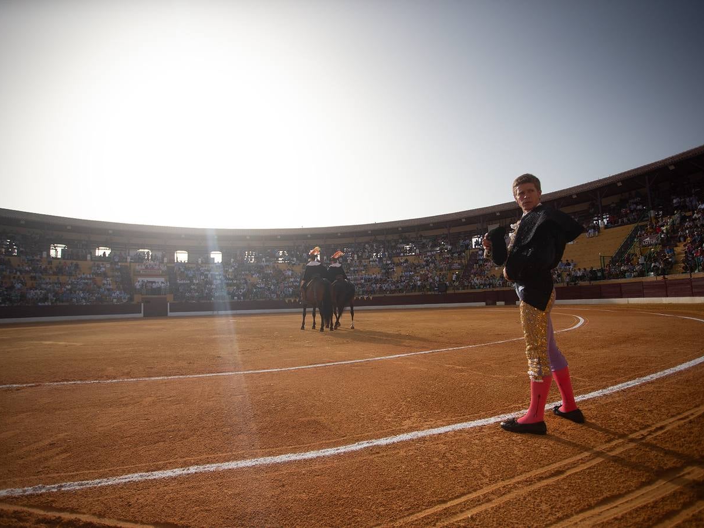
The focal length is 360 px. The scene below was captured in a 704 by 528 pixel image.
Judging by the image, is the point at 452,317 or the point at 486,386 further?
the point at 452,317

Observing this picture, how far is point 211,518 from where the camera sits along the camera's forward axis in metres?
1.76

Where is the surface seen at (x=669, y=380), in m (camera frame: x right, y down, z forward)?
(3.27, 1.20, 3.74)

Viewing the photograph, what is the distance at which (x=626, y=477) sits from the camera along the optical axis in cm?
197

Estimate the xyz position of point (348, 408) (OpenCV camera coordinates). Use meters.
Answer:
(-0.04, 1.37, 3.40)

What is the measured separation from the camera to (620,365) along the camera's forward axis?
4613mm

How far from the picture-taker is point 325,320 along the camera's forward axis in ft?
40.5

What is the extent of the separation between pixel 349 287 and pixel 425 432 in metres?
10.5

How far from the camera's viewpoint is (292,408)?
3449 millimetres

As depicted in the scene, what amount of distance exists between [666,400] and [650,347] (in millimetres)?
3421

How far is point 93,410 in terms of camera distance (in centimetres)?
360

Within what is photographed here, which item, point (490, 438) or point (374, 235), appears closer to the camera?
point (490, 438)

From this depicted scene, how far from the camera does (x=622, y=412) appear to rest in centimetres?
293

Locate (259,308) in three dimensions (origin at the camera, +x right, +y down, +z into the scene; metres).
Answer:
(-9.17, 4.43, 35.39)

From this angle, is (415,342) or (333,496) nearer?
(333,496)

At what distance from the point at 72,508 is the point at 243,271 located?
40.3m

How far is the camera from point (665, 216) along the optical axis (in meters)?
24.6

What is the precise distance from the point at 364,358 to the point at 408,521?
4.48m

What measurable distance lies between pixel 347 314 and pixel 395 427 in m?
20.4

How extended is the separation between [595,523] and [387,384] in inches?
108

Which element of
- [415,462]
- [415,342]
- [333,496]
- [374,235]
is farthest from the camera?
[374,235]

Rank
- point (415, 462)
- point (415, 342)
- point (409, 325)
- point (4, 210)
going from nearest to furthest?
point (415, 462), point (415, 342), point (409, 325), point (4, 210)

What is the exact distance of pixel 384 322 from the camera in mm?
15911
